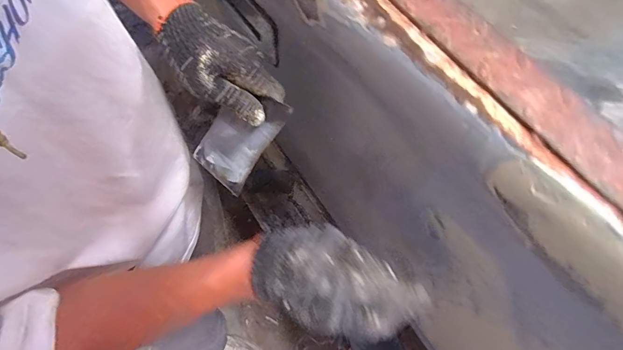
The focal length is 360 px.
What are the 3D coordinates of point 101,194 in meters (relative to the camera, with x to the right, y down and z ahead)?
(-0.204, 0.019, 0.346)

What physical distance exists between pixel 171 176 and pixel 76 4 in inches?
7.82

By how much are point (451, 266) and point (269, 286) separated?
185 millimetres

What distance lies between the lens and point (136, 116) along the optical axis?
349mm

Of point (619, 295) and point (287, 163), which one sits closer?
point (619, 295)

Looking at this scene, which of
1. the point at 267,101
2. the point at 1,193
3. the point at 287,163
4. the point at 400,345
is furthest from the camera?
the point at 287,163

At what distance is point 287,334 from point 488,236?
3.546ft

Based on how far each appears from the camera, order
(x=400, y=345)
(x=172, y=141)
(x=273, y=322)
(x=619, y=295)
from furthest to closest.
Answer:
(x=273, y=322)
(x=400, y=345)
(x=172, y=141)
(x=619, y=295)

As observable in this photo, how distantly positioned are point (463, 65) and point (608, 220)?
128 millimetres

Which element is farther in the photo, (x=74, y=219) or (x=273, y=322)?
(x=273, y=322)

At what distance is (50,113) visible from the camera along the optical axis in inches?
10.26

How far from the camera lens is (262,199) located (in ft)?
3.24

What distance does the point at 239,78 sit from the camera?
13.38 inches

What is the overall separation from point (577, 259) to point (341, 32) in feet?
0.78

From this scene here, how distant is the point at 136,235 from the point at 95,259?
0.05 metres

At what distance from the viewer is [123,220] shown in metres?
0.38

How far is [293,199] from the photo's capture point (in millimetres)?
970

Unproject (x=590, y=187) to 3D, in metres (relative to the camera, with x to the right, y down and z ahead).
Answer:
(0.162, 0.007, 0.207)

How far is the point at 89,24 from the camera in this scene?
27.7cm

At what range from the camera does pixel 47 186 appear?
28.1cm

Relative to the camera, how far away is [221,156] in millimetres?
407

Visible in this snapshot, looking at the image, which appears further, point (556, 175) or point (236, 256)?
point (236, 256)

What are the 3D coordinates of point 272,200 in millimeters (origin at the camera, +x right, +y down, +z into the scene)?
(-107, 70, 981)
